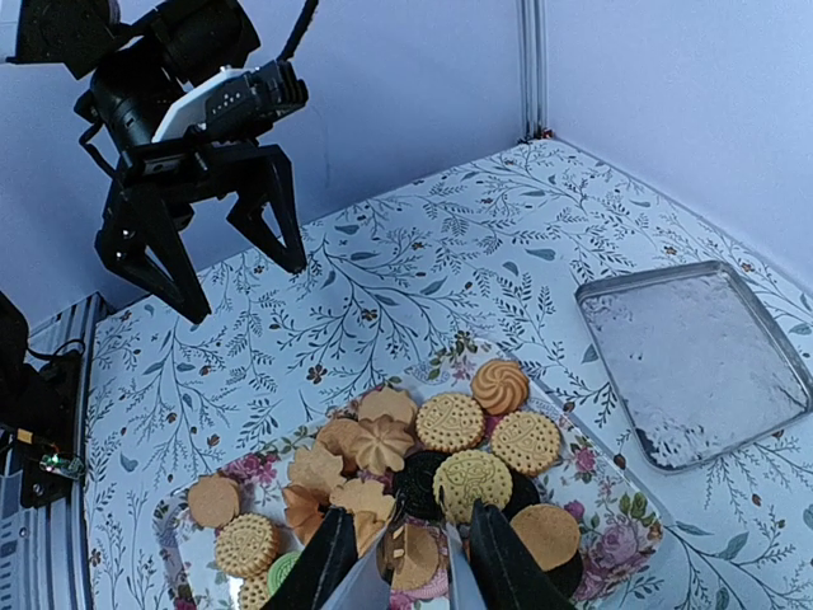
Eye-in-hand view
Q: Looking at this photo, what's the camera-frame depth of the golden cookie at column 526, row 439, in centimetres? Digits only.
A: 26.9
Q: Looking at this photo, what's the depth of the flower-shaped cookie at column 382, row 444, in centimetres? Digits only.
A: 26.6
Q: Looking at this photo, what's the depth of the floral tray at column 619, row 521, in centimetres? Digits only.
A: 22.6
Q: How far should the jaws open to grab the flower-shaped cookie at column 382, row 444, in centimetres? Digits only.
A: 3.3
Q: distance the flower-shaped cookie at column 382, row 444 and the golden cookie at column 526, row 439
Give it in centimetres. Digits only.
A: 9.4
